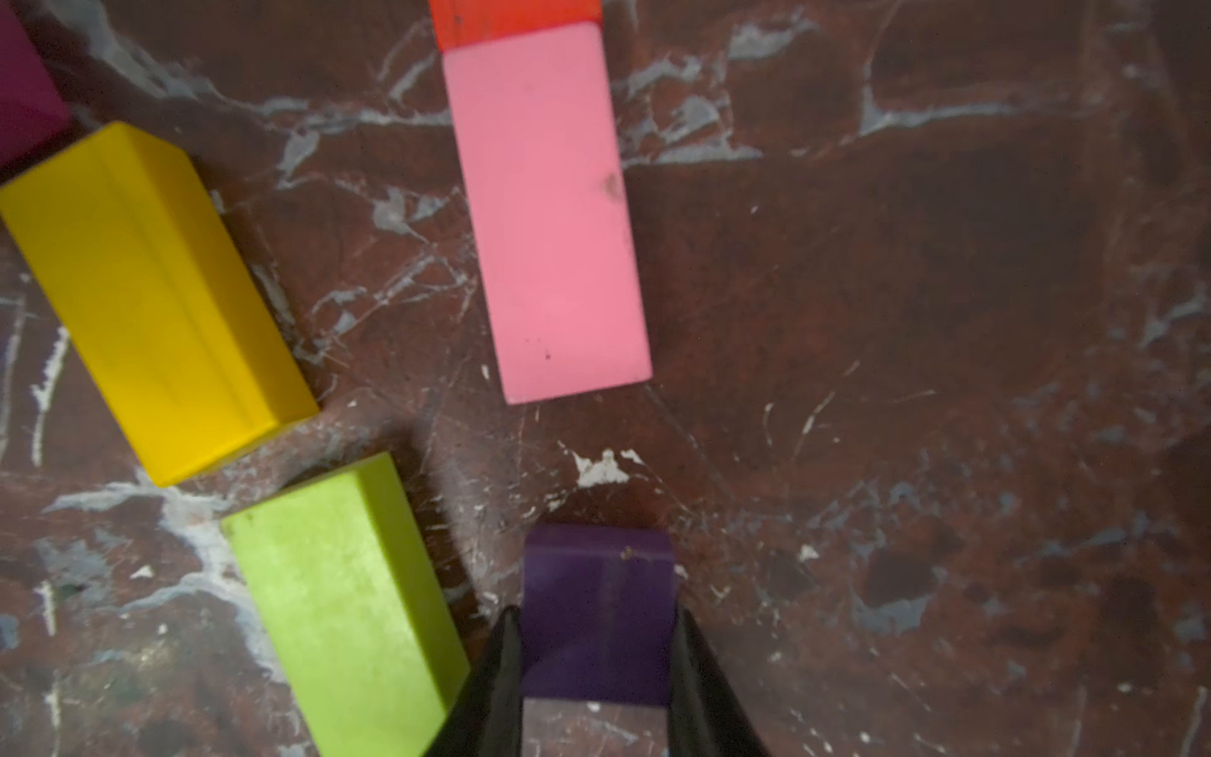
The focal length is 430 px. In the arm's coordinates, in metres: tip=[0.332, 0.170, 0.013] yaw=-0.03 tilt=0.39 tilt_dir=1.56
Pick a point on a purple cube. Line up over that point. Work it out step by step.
Purple cube: at (599, 603)
Spot straight below the gripper: (594, 623)
Error right in the picture ≈ 0.002 m
Error up in the picture ≈ 0.010 m
Picture right, in the arm's axes = (cos(yaw), sin(yaw)) = (cos(-0.03), sin(-0.03)) = (1.000, -0.030)
Picture up, in the arm's axes = (-sin(yaw), cos(yaw)) = (0.030, 1.000)
Move = error right · picture right + error up · picture up = 0.002 · (1.000, -0.030) + 0.010 · (0.030, 1.000) = (0.002, 0.010) m
Target = tip + move = (0.332, 0.170) + (0.002, 0.010) = (0.334, 0.180) m
Length of the move = √(0.002² + 0.010²) = 0.010 m
Lined up already (within 0.02 m)? 0.010 < 0.02, so yes
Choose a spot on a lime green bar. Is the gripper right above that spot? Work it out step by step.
Lime green bar: at (330, 545)
Spot straight below the gripper: (594, 623)
Error right in the picture ≈ -0.053 m
Error up in the picture ≈ 0.020 m
Picture right, in the arm's axes = (cos(yaw), sin(yaw)) = (cos(-0.03), sin(-0.03)) = (1.000, -0.030)
Picture up, in the arm's axes = (-sin(yaw), cos(yaw)) = (0.030, 1.000)
Move = error right · picture right + error up · picture up = -0.053 · (1.000, -0.030) + 0.020 · (0.030, 1.000) = (-0.052, 0.022) m
Target = tip + move = (0.332, 0.170) + (-0.052, 0.022) = (0.280, 0.192) m
Length of the move = √((-0.052)² + 0.022²) = 0.056 m
Lined up (within 0.02 m)? 0.056 ≥ 0.02, so no
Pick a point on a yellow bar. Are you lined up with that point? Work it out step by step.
Yellow bar: at (111, 219)
Spot straight below the gripper: (594, 623)
Error right in the picture ≈ -0.091 m
Error up in the picture ≈ 0.079 m
Picture right, in the arm's axes = (cos(yaw), sin(yaw)) = (cos(-0.03), sin(-0.03)) = (1.000, -0.030)
Picture up, in the arm's axes = (-sin(yaw), cos(yaw)) = (0.030, 1.000)
Move = error right · picture right + error up · picture up = -0.091 · (1.000, -0.030) + 0.079 · (0.030, 1.000) = (-0.089, 0.082) m
Target = tip + move = (0.332, 0.170) + (-0.089, 0.082) = (0.243, 0.252) m
Length of the move = √((-0.089)² + 0.082²) = 0.121 m
Lined up (within 0.02 m)? 0.121 ≥ 0.02, so no
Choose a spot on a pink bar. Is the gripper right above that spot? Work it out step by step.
Pink bar: at (527, 85)
Spot straight below the gripper: (594, 623)
Error right in the picture ≈ -0.012 m
Error up in the picture ≈ 0.101 m
Picture right, in the arm's axes = (cos(yaw), sin(yaw)) = (cos(-0.03), sin(-0.03)) = (1.000, -0.030)
Picture up, in the arm's axes = (-sin(yaw), cos(yaw)) = (0.030, 1.000)
Move = error right · picture right + error up · picture up = -0.012 · (1.000, -0.030) + 0.101 · (0.030, 1.000) = (-0.009, 0.101) m
Target = tip + move = (0.332, 0.170) + (-0.009, 0.101) = (0.323, 0.271) m
Length of the move = √((-0.009)² + 0.101²) = 0.101 m
Lined up (within 0.02 m)? 0.101 ≥ 0.02, so no
